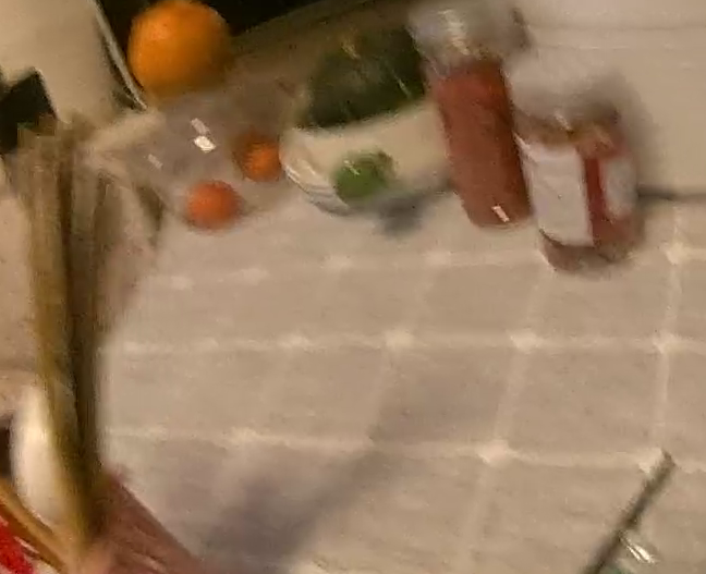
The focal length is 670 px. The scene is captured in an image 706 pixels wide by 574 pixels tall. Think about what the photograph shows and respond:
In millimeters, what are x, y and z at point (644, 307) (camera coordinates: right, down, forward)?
(149, 8, 324)

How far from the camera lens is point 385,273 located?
427 mm

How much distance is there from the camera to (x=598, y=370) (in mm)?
304

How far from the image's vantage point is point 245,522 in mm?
317

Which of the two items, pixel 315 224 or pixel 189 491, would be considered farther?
pixel 315 224

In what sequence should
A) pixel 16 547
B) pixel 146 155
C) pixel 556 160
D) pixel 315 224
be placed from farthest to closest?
pixel 146 155
pixel 315 224
pixel 556 160
pixel 16 547

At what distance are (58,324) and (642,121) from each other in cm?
30.9

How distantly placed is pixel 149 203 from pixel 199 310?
0.228 m

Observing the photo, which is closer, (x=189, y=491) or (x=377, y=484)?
(x=377, y=484)

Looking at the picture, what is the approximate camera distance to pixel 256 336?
42.9 cm

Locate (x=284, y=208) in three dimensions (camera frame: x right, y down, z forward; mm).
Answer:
(-57, -65, 549)

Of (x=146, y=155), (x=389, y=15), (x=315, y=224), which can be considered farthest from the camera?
(x=146, y=155)

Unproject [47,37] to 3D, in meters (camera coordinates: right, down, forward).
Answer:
(-0.333, -0.271, 0.623)

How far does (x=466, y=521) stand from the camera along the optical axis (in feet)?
0.881

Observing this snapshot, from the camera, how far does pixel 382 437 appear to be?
32.4 cm

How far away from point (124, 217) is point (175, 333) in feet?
0.798

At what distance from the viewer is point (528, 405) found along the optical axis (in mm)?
304

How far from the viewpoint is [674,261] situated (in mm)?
341

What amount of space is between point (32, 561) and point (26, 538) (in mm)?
15

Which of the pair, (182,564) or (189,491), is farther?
(189,491)

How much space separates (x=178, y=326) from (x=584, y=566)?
1.110 feet

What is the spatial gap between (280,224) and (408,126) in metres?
0.142

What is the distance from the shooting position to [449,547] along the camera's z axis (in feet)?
0.861
